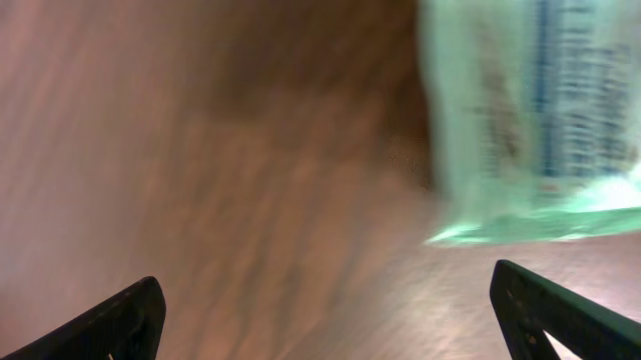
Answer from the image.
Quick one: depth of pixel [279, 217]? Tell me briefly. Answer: Looking through the camera, pixel [279, 217] is about 16.4 centimeters away.
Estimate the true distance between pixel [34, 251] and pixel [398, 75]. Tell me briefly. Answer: The real-world distance between pixel [34, 251] and pixel [398, 75] is approximately 28.4 centimeters.
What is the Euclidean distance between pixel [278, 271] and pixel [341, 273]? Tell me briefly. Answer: The estimated distance from pixel [341, 273] to pixel [278, 271] is 3.4 centimeters.
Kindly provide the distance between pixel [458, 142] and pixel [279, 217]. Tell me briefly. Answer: The estimated distance from pixel [279, 217] to pixel [458, 142] is 8.9 centimeters.
